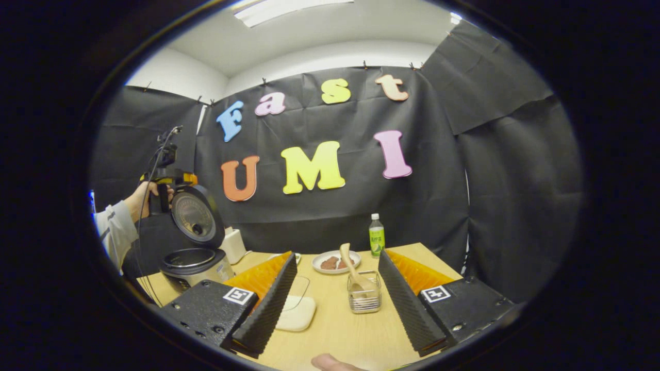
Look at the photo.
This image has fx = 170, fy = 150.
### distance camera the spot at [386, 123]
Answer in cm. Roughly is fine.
91 cm, roughly.

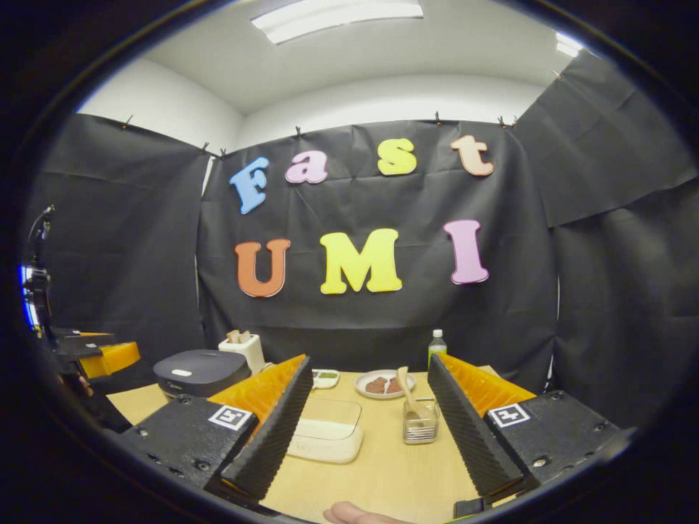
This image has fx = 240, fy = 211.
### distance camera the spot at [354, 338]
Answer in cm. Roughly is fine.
97 cm, roughly.

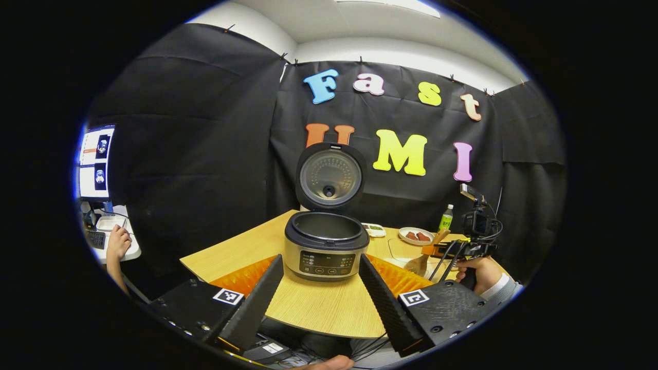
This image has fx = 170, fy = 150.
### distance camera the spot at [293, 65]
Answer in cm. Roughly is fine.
98 cm, roughly.

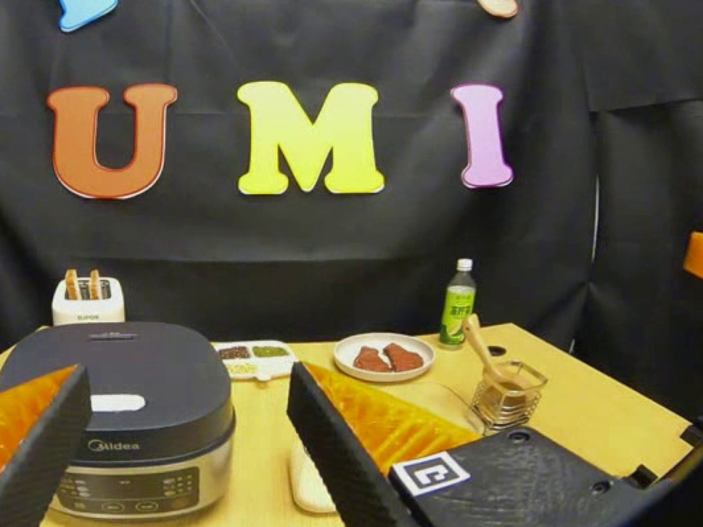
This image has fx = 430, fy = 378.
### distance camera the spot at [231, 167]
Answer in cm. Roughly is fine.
84 cm, roughly.

